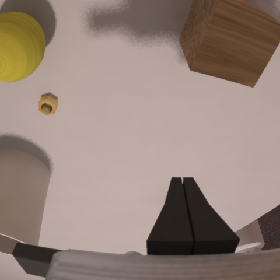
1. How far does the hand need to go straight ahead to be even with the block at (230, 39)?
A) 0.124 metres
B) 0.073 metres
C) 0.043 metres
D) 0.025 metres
D
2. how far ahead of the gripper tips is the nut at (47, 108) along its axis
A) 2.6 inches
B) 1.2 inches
A
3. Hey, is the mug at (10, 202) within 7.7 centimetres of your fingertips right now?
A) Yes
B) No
B
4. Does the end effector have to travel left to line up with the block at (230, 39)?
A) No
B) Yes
A
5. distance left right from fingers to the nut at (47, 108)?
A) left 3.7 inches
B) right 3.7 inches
A
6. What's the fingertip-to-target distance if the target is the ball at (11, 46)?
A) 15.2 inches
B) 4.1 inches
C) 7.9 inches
B
